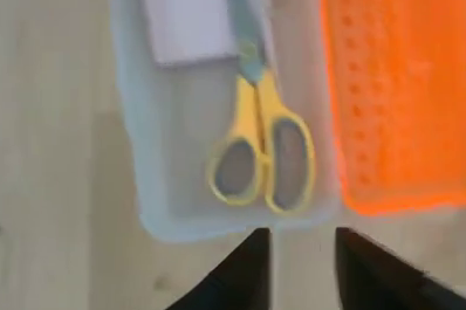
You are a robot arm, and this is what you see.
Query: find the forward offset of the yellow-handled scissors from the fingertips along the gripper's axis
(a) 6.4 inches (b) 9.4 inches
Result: a
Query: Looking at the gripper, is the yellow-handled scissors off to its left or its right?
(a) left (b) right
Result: a
